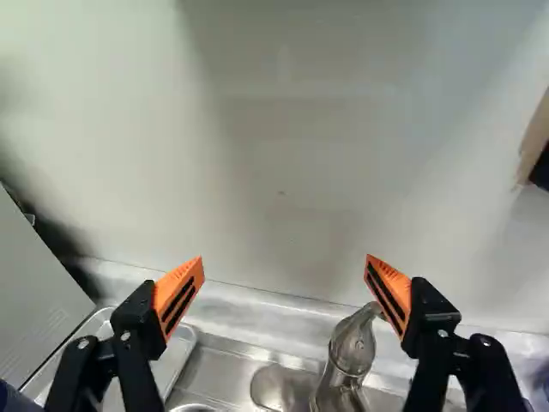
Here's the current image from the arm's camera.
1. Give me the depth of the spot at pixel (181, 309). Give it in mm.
146 mm
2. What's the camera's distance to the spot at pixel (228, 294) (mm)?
377 mm
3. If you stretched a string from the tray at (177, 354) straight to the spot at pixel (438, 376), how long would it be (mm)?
425 mm
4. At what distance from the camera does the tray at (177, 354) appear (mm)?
369 mm
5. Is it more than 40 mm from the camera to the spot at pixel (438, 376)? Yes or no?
yes
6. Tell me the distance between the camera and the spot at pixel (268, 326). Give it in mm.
386 mm
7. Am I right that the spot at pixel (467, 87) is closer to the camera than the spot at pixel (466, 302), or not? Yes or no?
yes
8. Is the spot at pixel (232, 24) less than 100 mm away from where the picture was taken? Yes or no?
no
